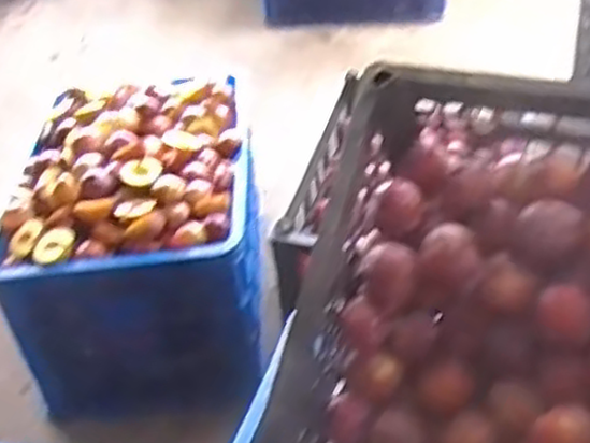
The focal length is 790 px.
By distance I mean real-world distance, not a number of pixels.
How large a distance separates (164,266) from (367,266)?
0.423 metres

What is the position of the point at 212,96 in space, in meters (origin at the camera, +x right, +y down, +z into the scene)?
(-0.133, -0.201, 1.268)

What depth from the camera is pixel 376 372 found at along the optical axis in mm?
755

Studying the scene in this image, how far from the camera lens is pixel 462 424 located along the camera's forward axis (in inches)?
28.83

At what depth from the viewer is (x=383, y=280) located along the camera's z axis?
2.448 ft

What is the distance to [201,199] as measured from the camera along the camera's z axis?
1114mm

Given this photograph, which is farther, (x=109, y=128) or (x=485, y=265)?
(x=109, y=128)

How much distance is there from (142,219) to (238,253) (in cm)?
14.0

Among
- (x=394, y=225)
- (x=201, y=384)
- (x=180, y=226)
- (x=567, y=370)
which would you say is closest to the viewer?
(x=567, y=370)

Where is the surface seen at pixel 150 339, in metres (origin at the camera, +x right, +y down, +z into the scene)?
(-0.212, 0.174, 1.165)

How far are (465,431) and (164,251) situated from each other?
51.4 centimetres

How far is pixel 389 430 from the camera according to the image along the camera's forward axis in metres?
0.746

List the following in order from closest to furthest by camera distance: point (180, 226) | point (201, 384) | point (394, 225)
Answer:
point (394, 225), point (180, 226), point (201, 384)

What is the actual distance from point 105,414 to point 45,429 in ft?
0.341

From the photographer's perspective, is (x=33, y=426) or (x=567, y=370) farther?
(x=33, y=426)

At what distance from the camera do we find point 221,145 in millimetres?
1184

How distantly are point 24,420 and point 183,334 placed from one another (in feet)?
1.030

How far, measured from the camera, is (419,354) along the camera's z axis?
76.0 cm

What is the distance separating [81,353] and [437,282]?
25.23 inches

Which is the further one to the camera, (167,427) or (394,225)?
(167,427)

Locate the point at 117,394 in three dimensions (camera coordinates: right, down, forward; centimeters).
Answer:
(-27.4, 26.6, 121.7)

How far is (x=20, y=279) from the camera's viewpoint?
3.446ft

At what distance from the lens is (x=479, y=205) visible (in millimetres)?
766
